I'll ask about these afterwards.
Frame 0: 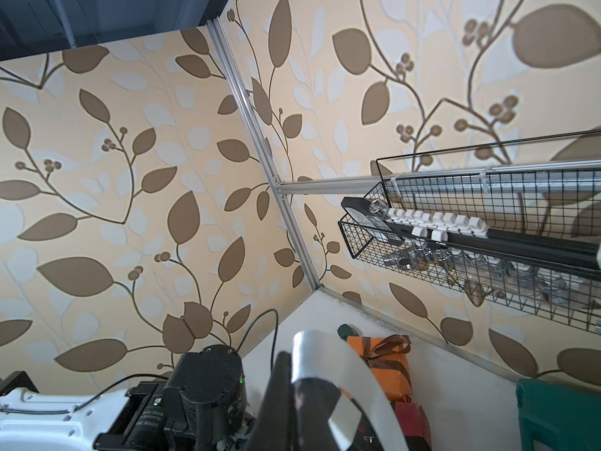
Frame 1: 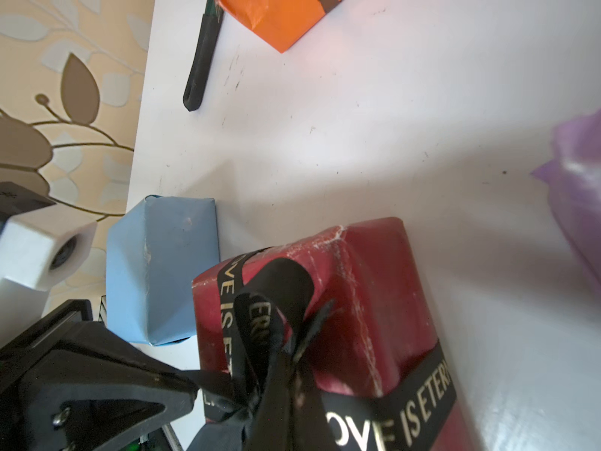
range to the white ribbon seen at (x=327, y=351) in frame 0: 73 mm.
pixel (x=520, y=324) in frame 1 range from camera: 129 mm.
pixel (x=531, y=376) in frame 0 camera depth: 536 mm.
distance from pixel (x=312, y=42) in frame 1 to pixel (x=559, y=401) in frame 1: 257 mm.
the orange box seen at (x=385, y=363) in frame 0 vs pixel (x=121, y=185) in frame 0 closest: The orange box seen at (x=385, y=363) in frame 0.
